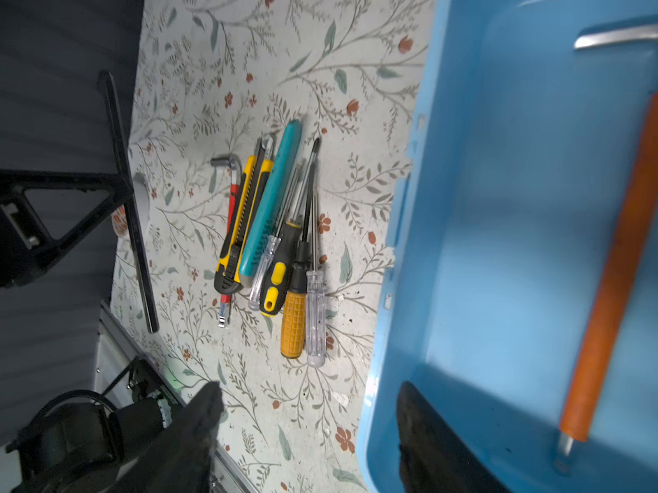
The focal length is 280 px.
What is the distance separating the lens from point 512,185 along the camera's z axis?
16.8 cm

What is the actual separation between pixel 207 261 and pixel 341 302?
0.647ft

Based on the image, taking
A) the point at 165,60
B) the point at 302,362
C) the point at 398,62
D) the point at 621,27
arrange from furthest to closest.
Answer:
the point at 165,60, the point at 302,362, the point at 398,62, the point at 621,27

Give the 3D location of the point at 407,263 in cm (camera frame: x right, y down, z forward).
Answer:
(3.8, 0.7, 13.8)

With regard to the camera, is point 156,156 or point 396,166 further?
point 156,156

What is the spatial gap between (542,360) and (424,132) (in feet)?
0.439

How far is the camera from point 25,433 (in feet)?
0.903

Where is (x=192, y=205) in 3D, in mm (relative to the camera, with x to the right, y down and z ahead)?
(-186, -53, 362)

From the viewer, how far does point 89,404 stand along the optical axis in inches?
12.50

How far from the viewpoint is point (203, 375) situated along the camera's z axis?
0.345 m

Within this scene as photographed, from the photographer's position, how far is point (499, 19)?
168 mm

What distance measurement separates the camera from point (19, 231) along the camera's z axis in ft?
0.508

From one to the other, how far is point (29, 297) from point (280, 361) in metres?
0.525

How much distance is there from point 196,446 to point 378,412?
9.8 centimetres

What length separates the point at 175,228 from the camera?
38.5 cm

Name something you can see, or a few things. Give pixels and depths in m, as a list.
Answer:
- orange-sleeved hex key (629,256): 0.139 m

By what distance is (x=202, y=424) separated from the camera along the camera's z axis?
0.077 m

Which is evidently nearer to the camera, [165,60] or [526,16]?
[526,16]
